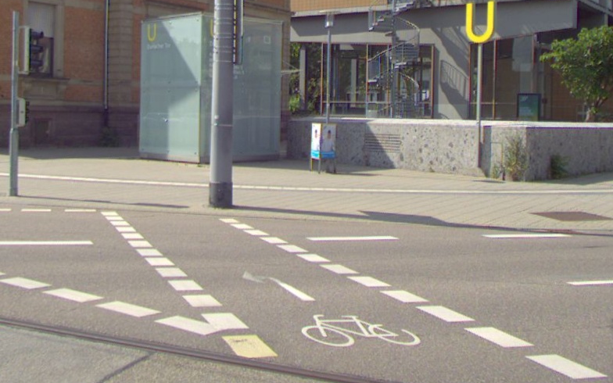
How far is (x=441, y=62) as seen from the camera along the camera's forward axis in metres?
45.0

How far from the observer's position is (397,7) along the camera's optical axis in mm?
42539

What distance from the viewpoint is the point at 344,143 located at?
78.0ft

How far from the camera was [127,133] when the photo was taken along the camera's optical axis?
98.4ft

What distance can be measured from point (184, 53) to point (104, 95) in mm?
8994

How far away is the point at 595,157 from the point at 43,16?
18972 millimetres

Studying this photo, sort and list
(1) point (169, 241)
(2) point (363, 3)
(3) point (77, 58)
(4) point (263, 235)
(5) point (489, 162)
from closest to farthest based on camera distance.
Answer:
(1) point (169, 241) → (4) point (263, 235) → (5) point (489, 162) → (3) point (77, 58) → (2) point (363, 3)

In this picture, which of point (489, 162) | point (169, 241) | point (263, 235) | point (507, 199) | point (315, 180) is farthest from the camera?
point (489, 162)

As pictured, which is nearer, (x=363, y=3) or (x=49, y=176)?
(x=49, y=176)

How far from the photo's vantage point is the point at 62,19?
27.8m

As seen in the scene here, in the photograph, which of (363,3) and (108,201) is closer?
(108,201)

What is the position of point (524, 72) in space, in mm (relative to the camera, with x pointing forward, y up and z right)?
(46280, 6713, 12484)

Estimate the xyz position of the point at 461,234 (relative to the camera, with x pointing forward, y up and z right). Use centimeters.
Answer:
(1155, -57, 217)

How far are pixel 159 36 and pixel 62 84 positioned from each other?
695 cm

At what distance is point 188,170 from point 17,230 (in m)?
9.33

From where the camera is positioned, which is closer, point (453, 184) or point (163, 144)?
point (453, 184)

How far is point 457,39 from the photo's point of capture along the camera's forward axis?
44.4 m

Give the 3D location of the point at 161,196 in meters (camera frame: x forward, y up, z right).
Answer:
(14.50, -0.10, -2.74)

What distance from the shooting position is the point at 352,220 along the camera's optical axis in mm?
12733

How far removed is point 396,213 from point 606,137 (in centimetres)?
1234

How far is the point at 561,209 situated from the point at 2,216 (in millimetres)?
9982

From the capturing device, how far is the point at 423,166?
72.3 feet

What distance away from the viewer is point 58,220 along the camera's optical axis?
11.2 m
